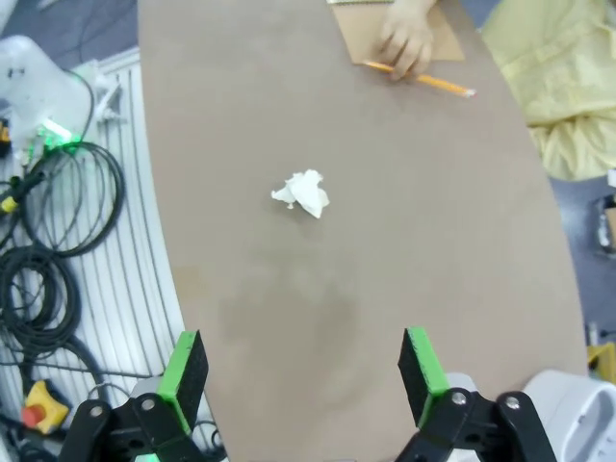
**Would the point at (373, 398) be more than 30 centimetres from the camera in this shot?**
yes

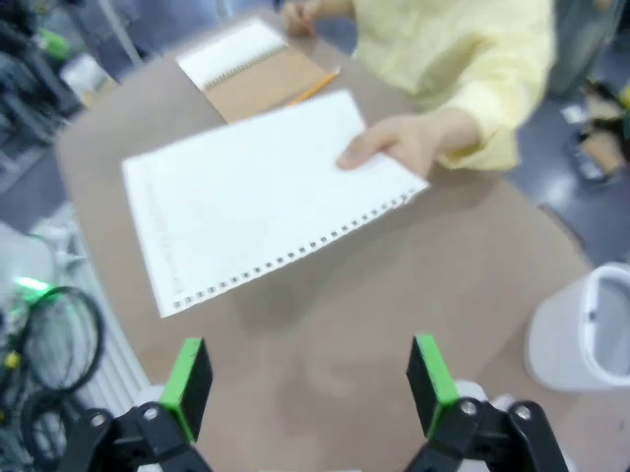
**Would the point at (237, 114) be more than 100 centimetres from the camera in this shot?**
no

